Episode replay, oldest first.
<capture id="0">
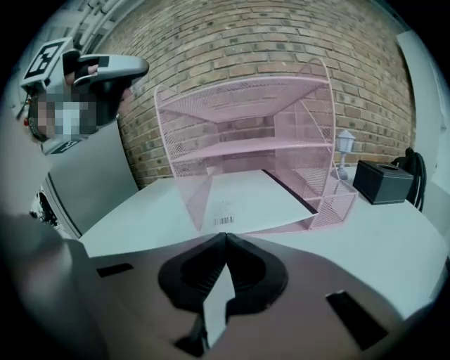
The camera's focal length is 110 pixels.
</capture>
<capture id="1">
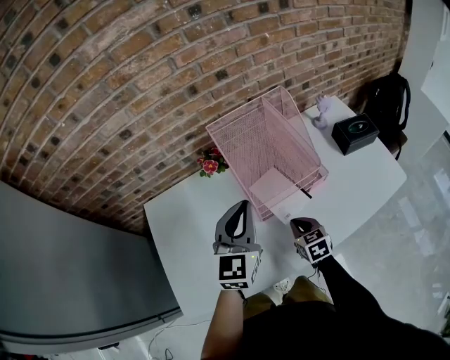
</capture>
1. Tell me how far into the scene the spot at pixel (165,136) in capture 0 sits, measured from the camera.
0.141 m.
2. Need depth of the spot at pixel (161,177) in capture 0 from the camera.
0.637 m.
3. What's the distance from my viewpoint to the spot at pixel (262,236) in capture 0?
0.186 m.
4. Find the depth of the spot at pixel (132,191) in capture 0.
0.593 m.
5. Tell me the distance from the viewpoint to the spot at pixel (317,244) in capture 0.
0.135 m.
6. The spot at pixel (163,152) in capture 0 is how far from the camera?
0.557 m.
